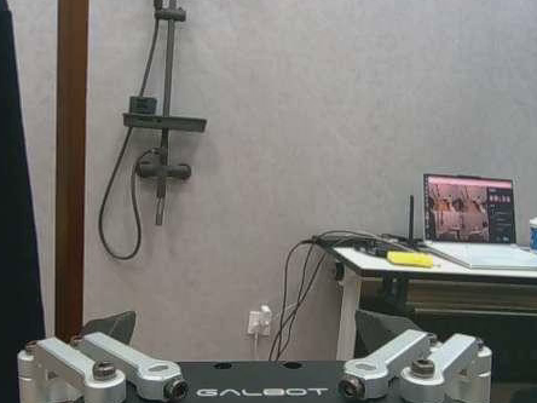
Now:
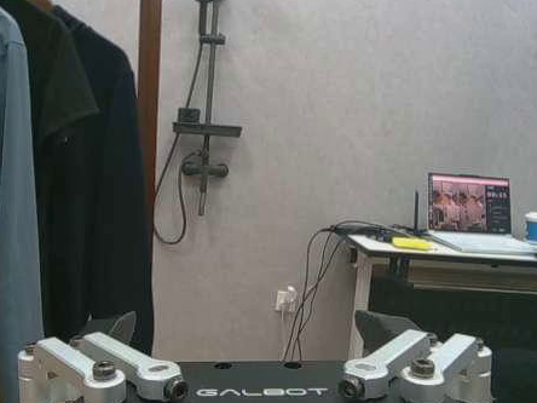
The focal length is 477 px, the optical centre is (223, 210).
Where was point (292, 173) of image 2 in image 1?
[265, 175]
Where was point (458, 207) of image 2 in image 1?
[458, 213]
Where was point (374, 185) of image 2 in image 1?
[359, 188]
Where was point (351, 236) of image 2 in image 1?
[337, 249]
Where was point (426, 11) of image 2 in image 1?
out of view
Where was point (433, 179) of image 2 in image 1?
[429, 181]
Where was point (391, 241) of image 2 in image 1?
[385, 256]
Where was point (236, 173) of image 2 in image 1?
[200, 175]
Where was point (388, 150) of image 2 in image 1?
[376, 148]
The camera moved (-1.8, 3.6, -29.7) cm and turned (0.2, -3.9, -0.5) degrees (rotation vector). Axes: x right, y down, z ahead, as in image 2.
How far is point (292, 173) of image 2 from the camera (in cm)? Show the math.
Same point in image 1: (265, 175)
Lens distortion: small
Corrected for the turn = (265, 175) rotated by (-0.2, 3.9, 0.5) degrees = (298, 177)
Shift in x = 298 - 292 = 6 px, too small to triangulate
Depth ≈ 196.5 cm
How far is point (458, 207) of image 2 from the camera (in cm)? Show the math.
Same point in image 1: (458, 213)
Lens distortion: small
Corrected for the turn = (458, 213) rotated by (-0.2, 3.9, 0.5) degrees = (500, 217)
Shift in x = 500 - 458 = 42 px
Pixels from centre = 500 - 223 = 277 px
Depth = (focal length * move right - pixels from centre * move ahead) / shift = (477 * (-1.8) - 277 * (-29.7)) / 42 = (-858.6 - (-8226.9)) / 42 = 7368.3 / 42 = 175.4 cm
